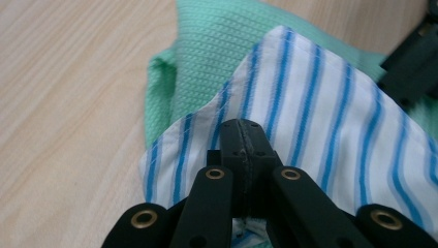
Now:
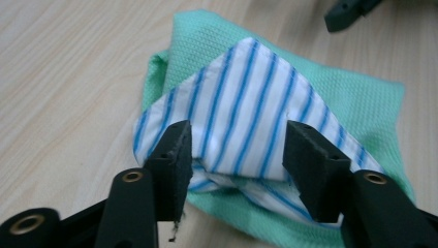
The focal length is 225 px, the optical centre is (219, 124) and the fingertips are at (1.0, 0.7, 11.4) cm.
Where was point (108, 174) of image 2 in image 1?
[108, 198]
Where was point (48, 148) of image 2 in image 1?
[37, 161]
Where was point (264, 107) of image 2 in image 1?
[311, 125]
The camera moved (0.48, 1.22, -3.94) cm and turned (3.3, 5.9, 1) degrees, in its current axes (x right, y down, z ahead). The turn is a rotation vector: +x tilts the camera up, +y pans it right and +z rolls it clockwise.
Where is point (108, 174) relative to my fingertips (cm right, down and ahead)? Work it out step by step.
Same point in image 1: (108, 198)
Lens distortion: small
Without the rotation = (108, 198) rotated by (-3.3, -5.9, -1) degrees = (76, 220)
Parallax in y = 220 - 174 = 46 px
Pixels from centre = 220 - 124 = 96 px
Depth = (focal length × move down - pixels from centre × move ahead) / parallax = (225 × 1.22 - 96 × (-3.94)) / 46 = (274.5 - (-378.24)) / 46 = 652.74 / 46 = 14.2 cm
Right of the camera = (x - centre x) × depth / focal length = (108 - 219) × 14.2 / 225 = -7.0 cm
Down from the camera = (y - centre y) × depth / focal length = (174 - 124) × 14.2 / 225 = 3.2 cm
Offset = (right, down, depth) - fingertips = (-7.0, 3.2, 14.2) - (1.0, 0.7, 11.4) = (-8.0, 2.5, 2.8) cm
Would the fingertips close on that exact spot? no
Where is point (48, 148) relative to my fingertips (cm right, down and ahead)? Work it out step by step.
Same point in image 1: (37, 161)
Lens distortion: small
Without the rotation = (37, 161) rotated by (-3.3, -5.9, -1) degrees = (-7, 183)
Parallax in x = -7 - 48 = -55 px
Pixels from centre = -7 - 219 = -226 px
Depth = (focal length × move right - pixels from centre × move ahead) / parallax = (225 × 0.48 - (-226) × (-3.94)) / (-55) = (108 - 890.44) / (-55) = -782.44 / (-55) = 14.2 cm
Right of the camera = (x - centre x) × depth / focal length = (48 - 219) × 14.2 / 225 = -10.8 cm
Down from the camera = (y - centre y) × depth / focal length = (148 - 124) × 14.2 / 225 = 1.5 cm
Offset = (right, down, depth) - fingertips = (-10.8, 1.5, 14.2) - (1.0, 0.7, 11.4) = (-11.8, 0.8, 2.8) cm
Would the fingertips close on that exact spot? no
